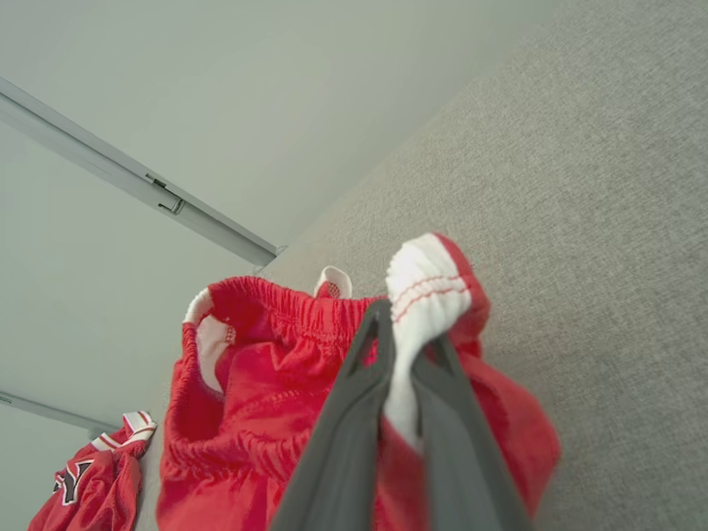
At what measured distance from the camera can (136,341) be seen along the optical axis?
1.012 meters

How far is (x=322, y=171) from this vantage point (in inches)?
27.91

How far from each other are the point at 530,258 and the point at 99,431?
143.0cm

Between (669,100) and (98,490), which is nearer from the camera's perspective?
(669,100)

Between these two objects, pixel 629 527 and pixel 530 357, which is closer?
pixel 629 527

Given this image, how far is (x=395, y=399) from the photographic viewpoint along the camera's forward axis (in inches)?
3.02

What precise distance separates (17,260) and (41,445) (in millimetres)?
613

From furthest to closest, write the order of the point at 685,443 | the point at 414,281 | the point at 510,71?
the point at 510,71
the point at 685,443
the point at 414,281

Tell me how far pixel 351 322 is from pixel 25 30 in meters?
0.669

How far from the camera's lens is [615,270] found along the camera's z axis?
15.1cm

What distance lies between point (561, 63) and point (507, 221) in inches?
4.41

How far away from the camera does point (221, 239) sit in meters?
0.816

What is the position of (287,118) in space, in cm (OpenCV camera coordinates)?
(-9.6, -21.6, 64.7)

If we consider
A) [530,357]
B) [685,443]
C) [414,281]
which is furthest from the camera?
[530,357]

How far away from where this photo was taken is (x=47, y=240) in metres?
0.810

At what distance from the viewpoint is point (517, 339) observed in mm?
169

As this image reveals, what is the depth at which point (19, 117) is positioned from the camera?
655 mm

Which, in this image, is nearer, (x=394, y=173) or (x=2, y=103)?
(x=394, y=173)

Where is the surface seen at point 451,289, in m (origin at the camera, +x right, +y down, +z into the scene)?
(0.021, 0.005, 0.091)

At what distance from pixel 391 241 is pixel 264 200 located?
51.9 centimetres

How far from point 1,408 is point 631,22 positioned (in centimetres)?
149.6

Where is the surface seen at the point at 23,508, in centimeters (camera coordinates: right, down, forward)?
(-81.4, 59.9, 106.9)

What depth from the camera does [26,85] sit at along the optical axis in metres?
0.624
